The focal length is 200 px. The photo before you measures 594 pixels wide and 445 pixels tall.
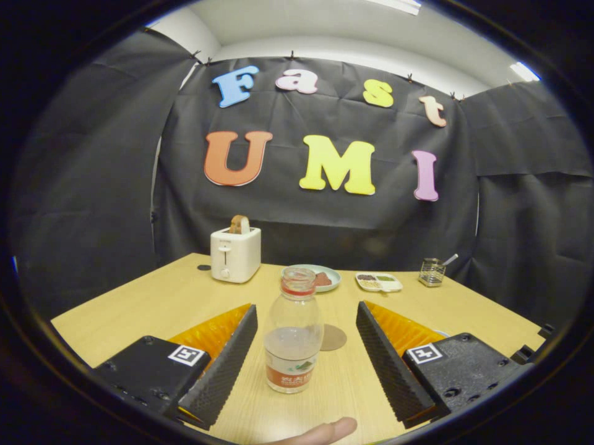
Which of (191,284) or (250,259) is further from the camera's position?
(250,259)

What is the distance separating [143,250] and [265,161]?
2.479 feet

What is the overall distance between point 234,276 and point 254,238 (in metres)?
0.155

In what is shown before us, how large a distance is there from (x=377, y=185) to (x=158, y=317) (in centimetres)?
95.8

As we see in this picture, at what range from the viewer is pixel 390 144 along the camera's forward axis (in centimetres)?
87.4

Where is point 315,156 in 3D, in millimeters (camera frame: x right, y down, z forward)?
(82, -342, 862)

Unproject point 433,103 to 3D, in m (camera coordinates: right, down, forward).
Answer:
(0.874, -0.914, 0.865)

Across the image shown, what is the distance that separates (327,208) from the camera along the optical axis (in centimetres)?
85.4

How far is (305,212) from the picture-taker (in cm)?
85.1

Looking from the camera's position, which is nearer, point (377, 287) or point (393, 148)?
point (377, 287)

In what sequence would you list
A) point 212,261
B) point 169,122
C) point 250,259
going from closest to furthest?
point 212,261, point 250,259, point 169,122

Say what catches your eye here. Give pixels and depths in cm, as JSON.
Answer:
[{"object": "plate", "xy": [332, 277], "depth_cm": 64.7}, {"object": "toaster", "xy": [236, 253], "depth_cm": 55.0}, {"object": "round coaster", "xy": [333, 337], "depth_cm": 31.0}, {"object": "wooden table", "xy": [151, 309], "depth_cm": 31.3}, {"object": "bottle", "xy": [293, 330], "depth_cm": 14.8}]

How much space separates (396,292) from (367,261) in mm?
335

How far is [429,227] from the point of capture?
87.4 centimetres

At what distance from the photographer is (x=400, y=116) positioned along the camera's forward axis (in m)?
0.875

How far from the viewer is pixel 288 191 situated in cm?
85.3

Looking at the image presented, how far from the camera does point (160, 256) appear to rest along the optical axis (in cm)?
84.6

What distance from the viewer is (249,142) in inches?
33.68
